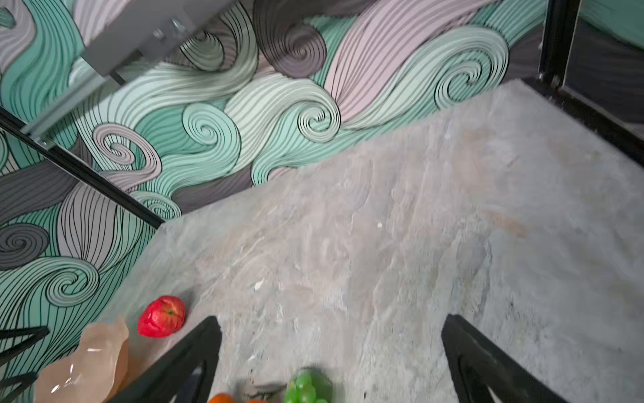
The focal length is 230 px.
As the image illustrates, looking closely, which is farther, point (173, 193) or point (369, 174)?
point (173, 193)

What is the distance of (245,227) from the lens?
565mm

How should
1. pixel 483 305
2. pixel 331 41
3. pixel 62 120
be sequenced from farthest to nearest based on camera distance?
1. pixel 62 120
2. pixel 331 41
3. pixel 483 305

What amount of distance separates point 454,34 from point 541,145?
25.4 centimetres

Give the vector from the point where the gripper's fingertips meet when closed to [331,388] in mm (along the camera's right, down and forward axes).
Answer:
(1, 159, 173)

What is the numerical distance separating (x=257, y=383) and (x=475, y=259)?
0.327 m

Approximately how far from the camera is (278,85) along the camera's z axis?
0.522 metres

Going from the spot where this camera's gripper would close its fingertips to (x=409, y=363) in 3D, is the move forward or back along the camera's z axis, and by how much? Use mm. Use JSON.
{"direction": "forward", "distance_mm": 155}

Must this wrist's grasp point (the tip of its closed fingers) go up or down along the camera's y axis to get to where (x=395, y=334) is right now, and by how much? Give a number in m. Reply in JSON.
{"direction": "down", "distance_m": 0.103}

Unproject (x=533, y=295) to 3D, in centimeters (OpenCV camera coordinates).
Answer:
(21.2, 9.5, 23.7)

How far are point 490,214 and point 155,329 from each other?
586 millimetres

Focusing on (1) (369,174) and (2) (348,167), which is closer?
(1) (369,174)

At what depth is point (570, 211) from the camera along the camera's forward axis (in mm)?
270

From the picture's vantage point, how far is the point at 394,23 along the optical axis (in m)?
0.431

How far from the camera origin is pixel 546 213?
28.0 cm

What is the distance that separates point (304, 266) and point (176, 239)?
51.9 cm

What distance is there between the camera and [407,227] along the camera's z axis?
1.170ft

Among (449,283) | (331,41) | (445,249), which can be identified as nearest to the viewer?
(449,283)

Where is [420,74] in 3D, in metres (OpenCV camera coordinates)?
(0.192, -0.250, 0.486)

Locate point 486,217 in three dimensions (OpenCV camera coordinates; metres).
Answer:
(0.212, 0.024, 0.311)

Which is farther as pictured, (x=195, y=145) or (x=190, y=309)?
(x=195, y=145)

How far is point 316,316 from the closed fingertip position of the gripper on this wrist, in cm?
26.4

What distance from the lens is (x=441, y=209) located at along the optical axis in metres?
0.349

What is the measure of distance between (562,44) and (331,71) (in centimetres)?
42.3

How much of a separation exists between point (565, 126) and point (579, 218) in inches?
6.41

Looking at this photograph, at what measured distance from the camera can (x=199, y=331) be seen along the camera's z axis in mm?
81

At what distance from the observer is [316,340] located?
31.0 cm
